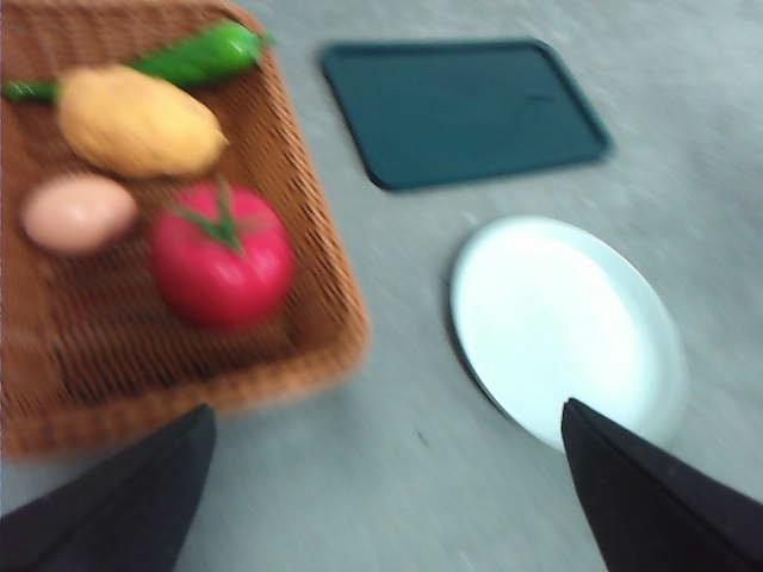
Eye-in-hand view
[request] If detections are sorted by top-left-origin y in descending order, which comes first, the tomato at 221,247 or the green pepper at 223,50?
[reply] the tomato
[request] From the wrist camera's view, if the gripper slides left, is it moving toward or away from the tomato at 221,247?
[reply] toward
[request] In a Cartesian frame with y pointing up over the image, would subtracting the y of the green pepper at 223,50 from the y of the tomato at 221,247 give a negative or positive number?
[reply] negative
